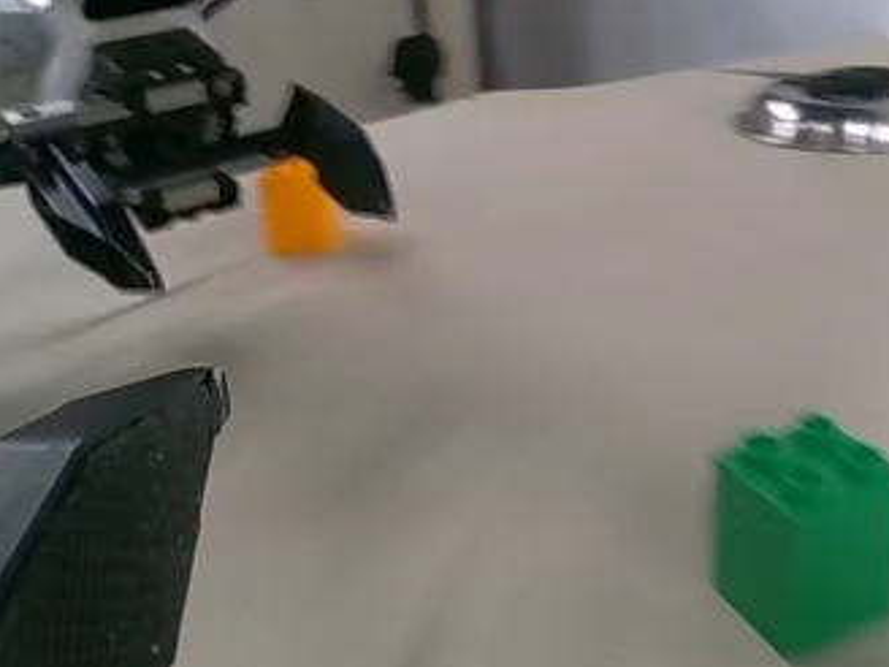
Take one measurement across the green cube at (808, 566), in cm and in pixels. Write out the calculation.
Physical size ≈ 5.4 cm
Opposite edges: (806, 652), (814, 416)
Size in pixels = √((814 - 806)² + (652 - 416)²) = 236 px
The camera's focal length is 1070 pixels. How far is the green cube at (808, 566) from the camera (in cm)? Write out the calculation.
Depth = focal length · physical size / size in pixels = 1070 · 5.4 / 236 = 24.5 cm
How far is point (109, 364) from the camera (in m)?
0.424
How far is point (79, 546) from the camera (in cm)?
7.1
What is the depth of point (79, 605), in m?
0.071
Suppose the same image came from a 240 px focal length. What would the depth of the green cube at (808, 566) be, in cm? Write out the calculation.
Depth = focal length · physical size / size in pixels = 240 · 5.4 / 236 = 5.5 cm
